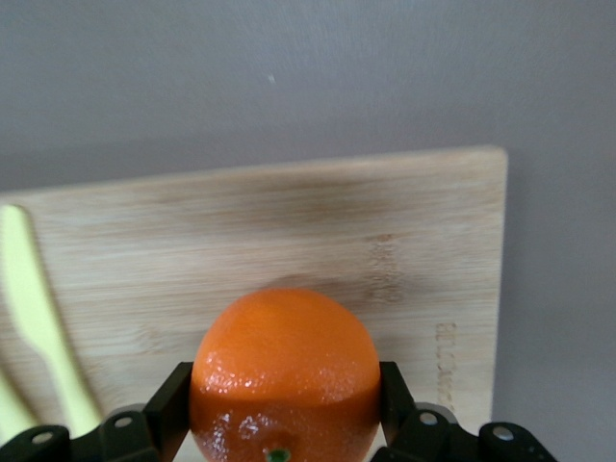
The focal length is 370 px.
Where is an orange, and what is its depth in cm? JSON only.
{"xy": [285, 380], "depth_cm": 12.2}
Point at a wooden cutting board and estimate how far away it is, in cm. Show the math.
Pixel: (395, 235)
Opposite edges: (47, 266), (497, 290)
Apparent span = sqrt((497 - 47)**2 + (290 - 266)**2) = 451 px
Physical span ~ 22.1 cm
Distance = focal length * physical span / apparent span = 370 * 22.1 / 451 = 18.1 cm
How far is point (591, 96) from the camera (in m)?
0.165
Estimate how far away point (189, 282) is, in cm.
18.4
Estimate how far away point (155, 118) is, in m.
0.174
